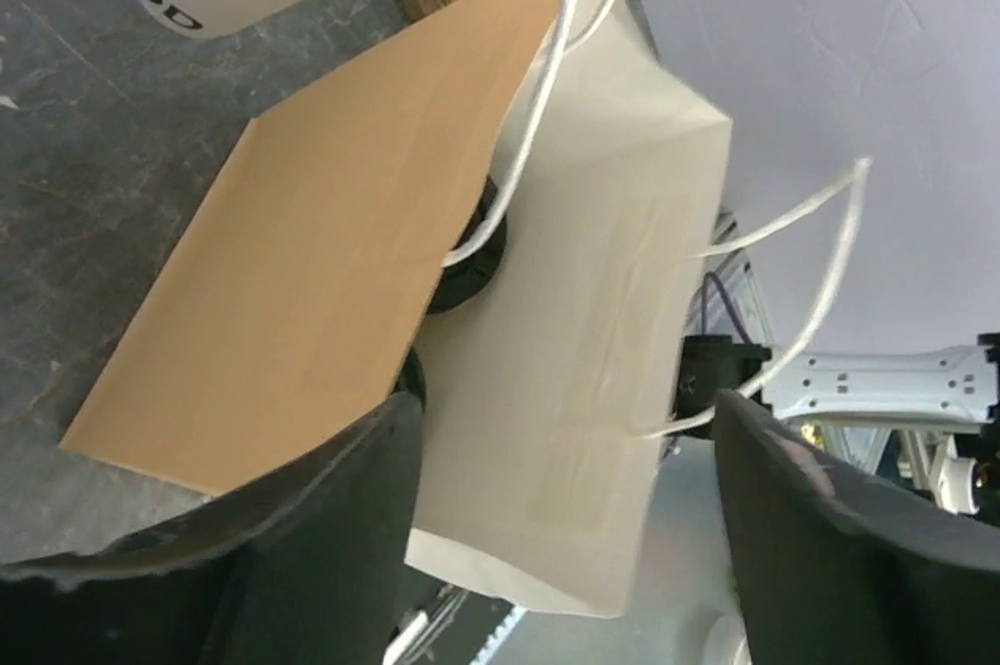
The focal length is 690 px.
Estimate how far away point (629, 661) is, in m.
0.67
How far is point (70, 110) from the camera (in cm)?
34.4
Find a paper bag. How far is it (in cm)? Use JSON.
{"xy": [550, 357], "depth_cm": 30.6}
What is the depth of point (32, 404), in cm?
32.7
